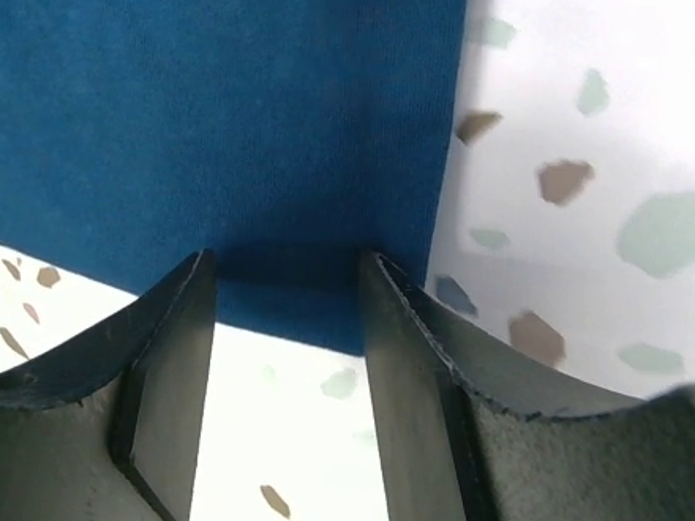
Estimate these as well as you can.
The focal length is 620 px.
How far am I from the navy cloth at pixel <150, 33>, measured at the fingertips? 68 mm
